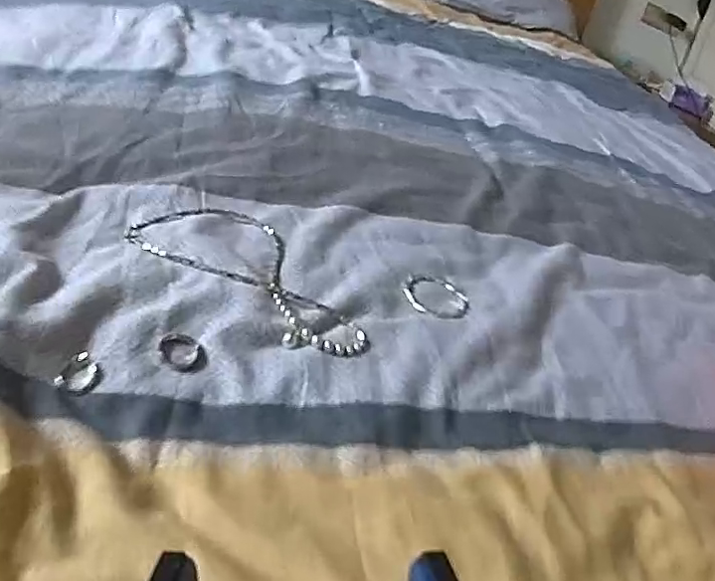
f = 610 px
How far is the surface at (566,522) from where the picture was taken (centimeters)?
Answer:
Roughly 25.6 centimeters.
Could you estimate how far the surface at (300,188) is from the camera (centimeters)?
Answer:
Roughly 43.3 centimeters.
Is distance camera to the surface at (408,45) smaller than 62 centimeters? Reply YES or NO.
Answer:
NO.
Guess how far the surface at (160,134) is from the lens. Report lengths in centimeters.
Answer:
Roughly 46.0 centimeters.
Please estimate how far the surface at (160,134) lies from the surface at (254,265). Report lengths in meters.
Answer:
Roughly 0.185 meters.
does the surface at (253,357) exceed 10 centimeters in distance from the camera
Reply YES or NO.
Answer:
YES.
